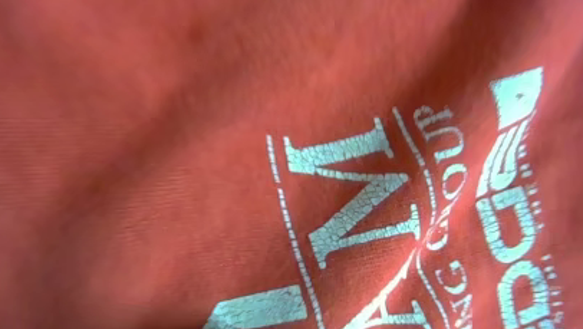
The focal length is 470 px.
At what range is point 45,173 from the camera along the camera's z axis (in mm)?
92

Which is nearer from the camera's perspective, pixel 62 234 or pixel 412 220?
pixel 62 234

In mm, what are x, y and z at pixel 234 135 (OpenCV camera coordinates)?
(-13, -6, 105)

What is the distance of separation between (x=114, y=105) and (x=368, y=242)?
65 mm

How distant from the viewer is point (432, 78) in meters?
0.122

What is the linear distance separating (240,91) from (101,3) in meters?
0.034

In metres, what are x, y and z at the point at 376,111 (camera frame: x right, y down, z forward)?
(0.020, -0.013, 0.116)

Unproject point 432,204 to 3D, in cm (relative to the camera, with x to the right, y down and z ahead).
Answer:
(3.5, 1.0, 12.0)

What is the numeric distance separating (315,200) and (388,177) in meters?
0.019

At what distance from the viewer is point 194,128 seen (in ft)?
0.335

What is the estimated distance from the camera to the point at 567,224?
0.139 m

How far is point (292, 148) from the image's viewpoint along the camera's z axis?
11.0 cm

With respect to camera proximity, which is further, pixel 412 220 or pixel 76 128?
pixel 412 220

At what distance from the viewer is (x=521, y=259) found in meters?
0.134

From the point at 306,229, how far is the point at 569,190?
0.269 feet

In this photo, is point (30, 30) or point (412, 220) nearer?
point (30, 30)

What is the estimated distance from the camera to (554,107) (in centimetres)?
13.9

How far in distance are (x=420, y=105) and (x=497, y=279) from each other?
53mm

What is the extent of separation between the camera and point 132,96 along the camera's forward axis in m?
0.098

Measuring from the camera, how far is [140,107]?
0.099 meters
